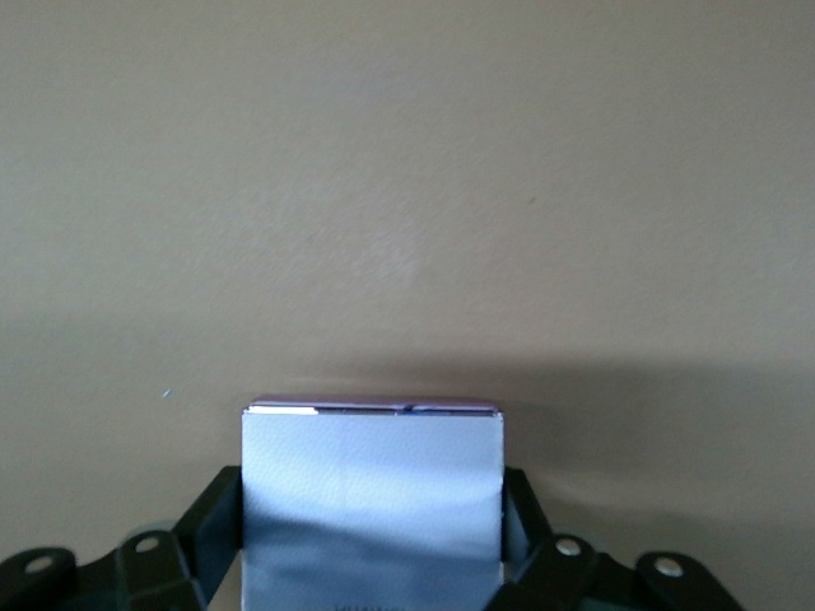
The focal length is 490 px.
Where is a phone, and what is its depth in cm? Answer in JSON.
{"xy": [372, 493], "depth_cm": 13.4}
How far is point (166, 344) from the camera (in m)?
0.161
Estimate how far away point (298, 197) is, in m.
0.158
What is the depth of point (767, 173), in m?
0.144
